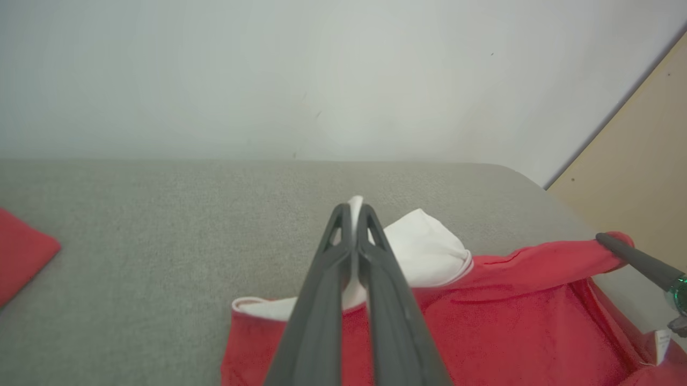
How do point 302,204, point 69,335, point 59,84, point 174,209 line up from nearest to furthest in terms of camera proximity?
point 69,335 < point 174,209 < point 302,204 < point 59,84

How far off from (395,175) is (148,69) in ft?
1.27

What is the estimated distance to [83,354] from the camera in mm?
130

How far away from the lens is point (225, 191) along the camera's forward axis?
270 millimetres

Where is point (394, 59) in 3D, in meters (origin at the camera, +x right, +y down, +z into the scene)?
(0.100, -0.244, 0.511)

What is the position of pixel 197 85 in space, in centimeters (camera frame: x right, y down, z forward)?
(-22.2, -15.1, 39.5)

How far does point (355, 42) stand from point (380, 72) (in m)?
0.08

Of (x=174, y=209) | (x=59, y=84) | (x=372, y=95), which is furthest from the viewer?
(x=372, y=95)

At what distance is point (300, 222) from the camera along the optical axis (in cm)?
26.0

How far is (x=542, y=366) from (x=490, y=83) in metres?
0.65

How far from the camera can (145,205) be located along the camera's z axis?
0.739ft

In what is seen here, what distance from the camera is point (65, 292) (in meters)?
0.15

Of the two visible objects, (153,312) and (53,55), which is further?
(53,55)

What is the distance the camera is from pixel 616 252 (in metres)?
0.29

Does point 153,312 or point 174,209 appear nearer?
point 153,312

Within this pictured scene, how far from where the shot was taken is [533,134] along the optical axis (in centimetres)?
89.8

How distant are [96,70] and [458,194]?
542 mm

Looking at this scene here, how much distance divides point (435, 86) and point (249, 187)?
19.37 inches

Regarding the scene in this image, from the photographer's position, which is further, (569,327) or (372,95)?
(372,95)

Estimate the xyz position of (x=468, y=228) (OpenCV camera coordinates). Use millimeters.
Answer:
(163, 57, 340)

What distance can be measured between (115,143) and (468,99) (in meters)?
0.74

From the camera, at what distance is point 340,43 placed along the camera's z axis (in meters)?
0.45

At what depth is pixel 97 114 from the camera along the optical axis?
0.36m
